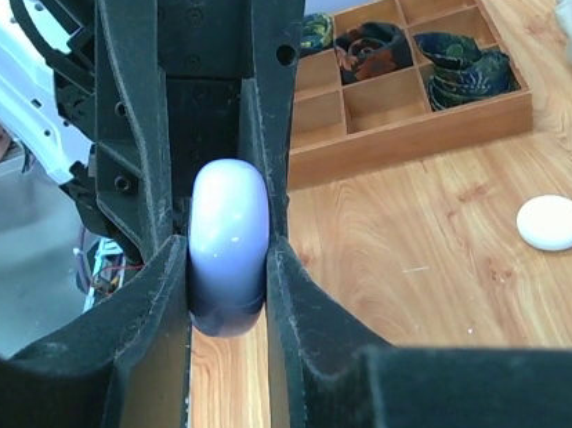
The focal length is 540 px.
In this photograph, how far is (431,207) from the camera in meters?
0.508

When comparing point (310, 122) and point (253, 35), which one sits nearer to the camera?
point (253, 35)

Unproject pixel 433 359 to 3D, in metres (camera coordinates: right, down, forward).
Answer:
(0.009, 0.009, 0.035)

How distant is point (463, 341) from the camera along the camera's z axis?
41.9 cm

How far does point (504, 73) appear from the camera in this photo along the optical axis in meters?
0.511

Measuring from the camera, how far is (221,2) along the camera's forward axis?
200 mm

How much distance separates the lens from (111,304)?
0.308ft

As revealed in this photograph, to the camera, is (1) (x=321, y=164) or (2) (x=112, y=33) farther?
(1) (x=321, y=164)

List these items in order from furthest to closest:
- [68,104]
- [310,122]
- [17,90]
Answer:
[310,122]
[17,90]
[68,104]

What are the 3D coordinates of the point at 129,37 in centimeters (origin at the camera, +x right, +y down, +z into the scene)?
(-5.3, -6.0, 17.6)

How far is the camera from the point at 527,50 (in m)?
0.604

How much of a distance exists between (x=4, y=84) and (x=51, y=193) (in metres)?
0.336

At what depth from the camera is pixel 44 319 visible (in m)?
0.579

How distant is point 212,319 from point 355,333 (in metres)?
0.060

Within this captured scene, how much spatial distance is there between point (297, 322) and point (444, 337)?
0.366 metres

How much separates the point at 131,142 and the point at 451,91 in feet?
1.321

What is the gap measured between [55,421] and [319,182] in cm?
53.1

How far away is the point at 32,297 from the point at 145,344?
0.600 m

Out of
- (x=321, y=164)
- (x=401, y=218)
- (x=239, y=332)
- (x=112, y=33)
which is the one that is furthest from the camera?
(x=321, y=164)

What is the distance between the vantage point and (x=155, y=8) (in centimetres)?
17.9

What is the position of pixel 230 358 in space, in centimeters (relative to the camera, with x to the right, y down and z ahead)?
(-4.9, 12.5, 47.5)

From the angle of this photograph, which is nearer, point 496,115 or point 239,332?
point 239,332

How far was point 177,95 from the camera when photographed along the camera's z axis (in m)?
0.209
